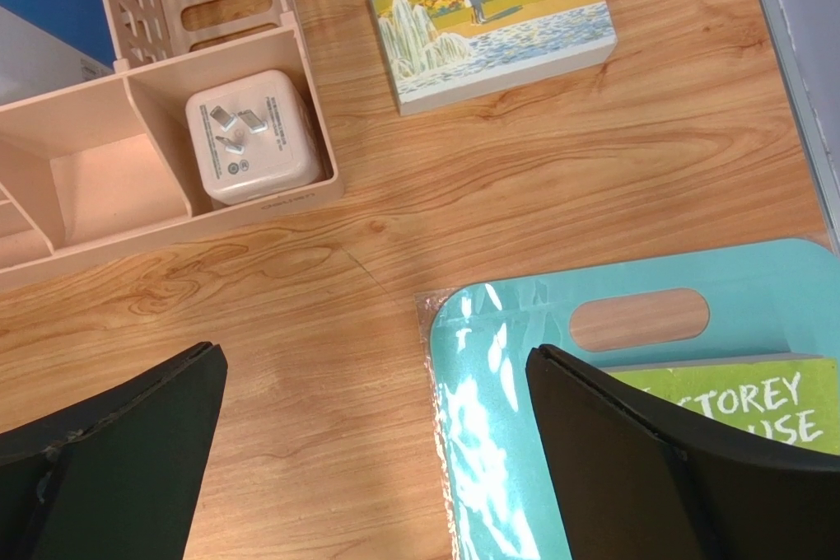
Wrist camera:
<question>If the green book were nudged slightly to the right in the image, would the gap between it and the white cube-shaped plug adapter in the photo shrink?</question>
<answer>no</answer>
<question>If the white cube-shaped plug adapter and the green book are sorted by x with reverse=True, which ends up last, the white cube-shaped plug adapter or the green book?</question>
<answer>the white cube-shaped plug adapter</answer>
